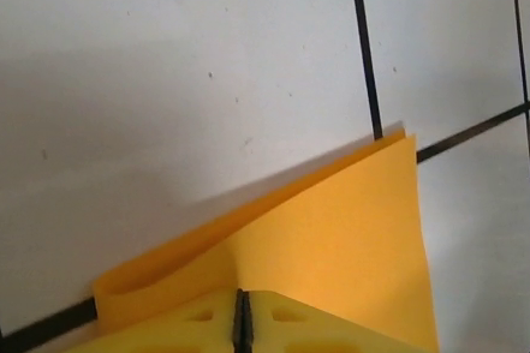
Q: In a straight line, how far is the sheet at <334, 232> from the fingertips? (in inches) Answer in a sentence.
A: The gap from the gripper tips to the sheet is around 1.3in.
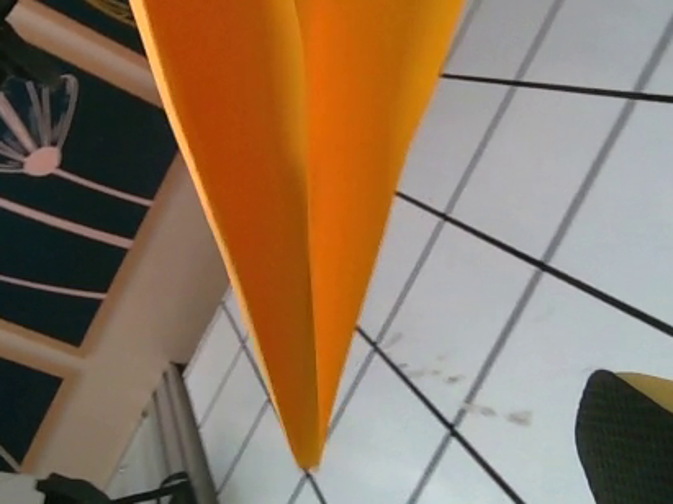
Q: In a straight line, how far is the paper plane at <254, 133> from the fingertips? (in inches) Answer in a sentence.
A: The gap from the gripper tips to the paper plane at <254, 133> is around 1.6in.
